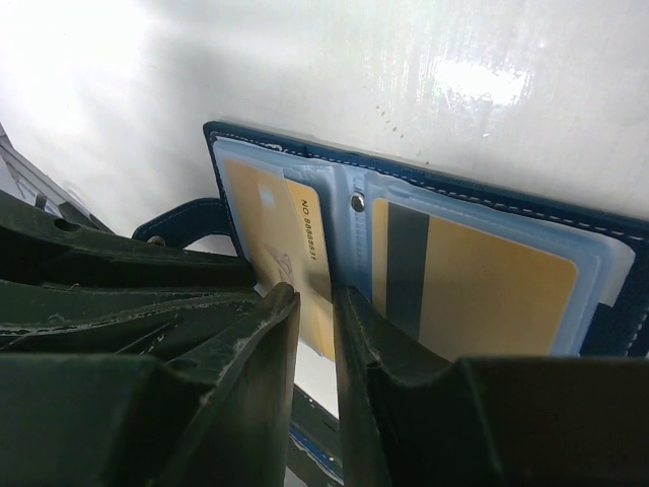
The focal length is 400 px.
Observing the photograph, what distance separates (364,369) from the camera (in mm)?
69

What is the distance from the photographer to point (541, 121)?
8.2 centimetres

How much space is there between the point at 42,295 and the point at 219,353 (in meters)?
0.090

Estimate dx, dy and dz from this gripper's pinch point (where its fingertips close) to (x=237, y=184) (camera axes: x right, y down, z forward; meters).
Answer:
(-0.031, -0.041, 0.009)

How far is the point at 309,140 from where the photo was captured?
13.1cm

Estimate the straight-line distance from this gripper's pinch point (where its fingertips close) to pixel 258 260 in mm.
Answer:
40

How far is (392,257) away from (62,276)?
0.425 ft

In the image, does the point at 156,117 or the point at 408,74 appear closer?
the point at 408,74

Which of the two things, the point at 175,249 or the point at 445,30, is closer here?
the point at 445,30

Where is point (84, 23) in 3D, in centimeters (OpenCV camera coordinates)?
(-11.9, -10.9, 19.7)

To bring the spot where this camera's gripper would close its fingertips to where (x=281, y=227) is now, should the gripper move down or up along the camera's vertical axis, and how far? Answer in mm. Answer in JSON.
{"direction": "up", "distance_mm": 23}

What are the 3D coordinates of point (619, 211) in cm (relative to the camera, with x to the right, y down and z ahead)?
(6.0, -0.6, 8.0)

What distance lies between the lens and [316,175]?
12.6 cm

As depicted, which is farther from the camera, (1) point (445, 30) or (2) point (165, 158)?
(2) point (165, 158)

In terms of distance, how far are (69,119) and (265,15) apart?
23.3 centimetres

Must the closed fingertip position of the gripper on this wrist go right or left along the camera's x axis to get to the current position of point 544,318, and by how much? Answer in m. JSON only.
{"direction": "right", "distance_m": 0.057}

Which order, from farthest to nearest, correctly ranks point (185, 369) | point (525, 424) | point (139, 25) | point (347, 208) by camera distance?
point (139, 25), point (347, 208), point (185, 369), point (525, 424)

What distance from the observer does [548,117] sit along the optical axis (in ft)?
0.264

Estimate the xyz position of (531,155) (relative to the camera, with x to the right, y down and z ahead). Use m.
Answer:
(0.046, -0.018, 0.086)

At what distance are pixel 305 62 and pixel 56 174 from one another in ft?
1.223

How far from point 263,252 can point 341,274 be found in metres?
0.043

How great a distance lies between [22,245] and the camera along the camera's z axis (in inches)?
5.76

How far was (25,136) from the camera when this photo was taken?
1.293ft

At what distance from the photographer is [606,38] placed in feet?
0.227

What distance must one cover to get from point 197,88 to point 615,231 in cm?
14.7

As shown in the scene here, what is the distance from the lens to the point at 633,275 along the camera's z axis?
8.2cm

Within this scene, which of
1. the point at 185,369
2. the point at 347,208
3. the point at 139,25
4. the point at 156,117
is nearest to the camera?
the point at 185,369
